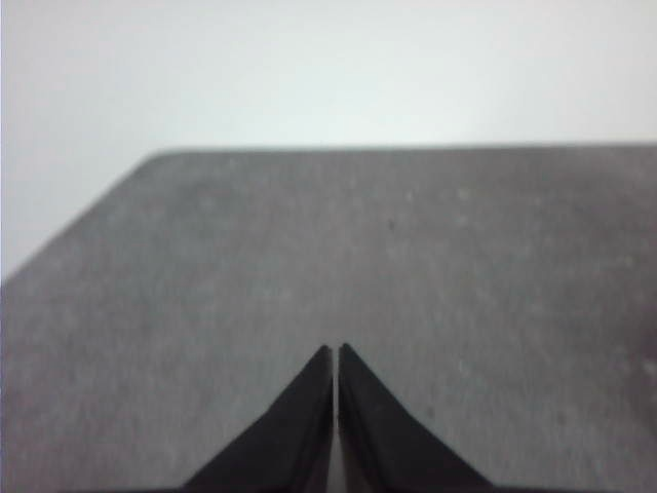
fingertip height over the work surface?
13.2 centimetres.
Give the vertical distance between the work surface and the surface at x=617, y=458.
0.0 centimetres.
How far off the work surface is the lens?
21.8 centimetres.
